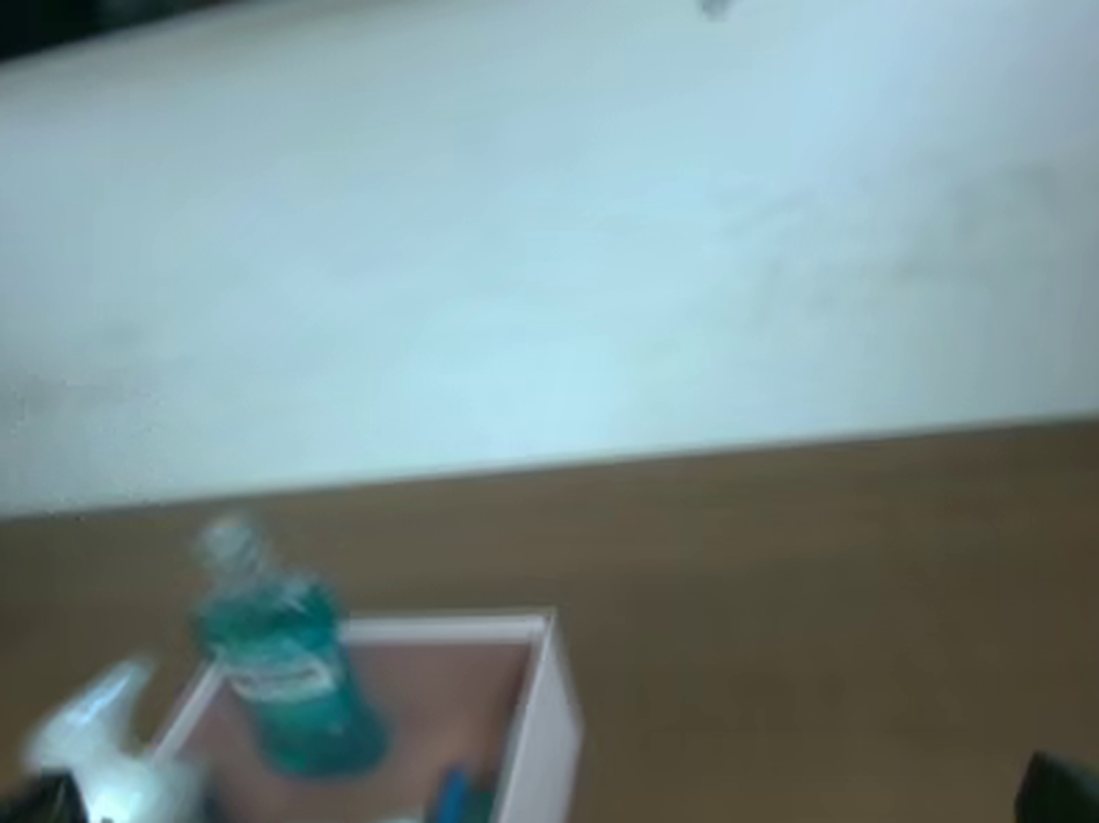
Jaw opening for the teal bottle? -> 6.8 centimeters
